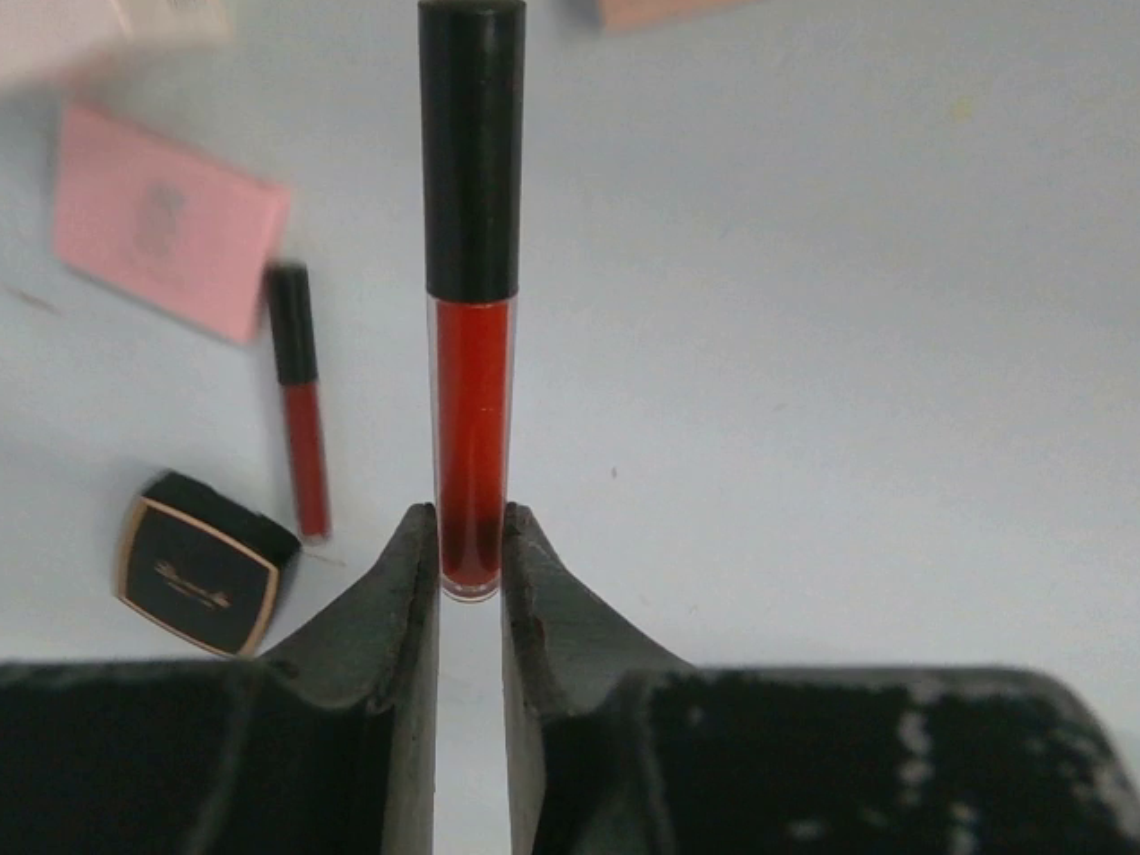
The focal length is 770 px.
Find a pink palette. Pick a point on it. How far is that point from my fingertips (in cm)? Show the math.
Where the fingertips would meet: pixel (472, 520), depth ≈ 14.9 cm
Pink palette: pixel (167, 219), depth ≈ 24.2 cm
Forward = object depth - fingertip depth = 24.2 - 14.9 = 9.3 cm
Right of the fingertips ≈ -9.7 cm
Down from the fingertips ≈ -8.4 cm
Straight-line distance = sqrt(forward^2 + right^2 + down^2) = sqrt(9.3^2 + (-9.7)^2 + (-8.4)^2) = 15.8 cm
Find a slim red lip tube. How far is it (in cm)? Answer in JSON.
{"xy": [484, 133], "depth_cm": 9.8}
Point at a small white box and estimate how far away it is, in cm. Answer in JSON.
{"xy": [15, 40], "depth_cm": 18.8}
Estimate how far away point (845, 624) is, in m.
0.261
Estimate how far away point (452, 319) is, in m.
0.114
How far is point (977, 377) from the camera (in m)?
0.215
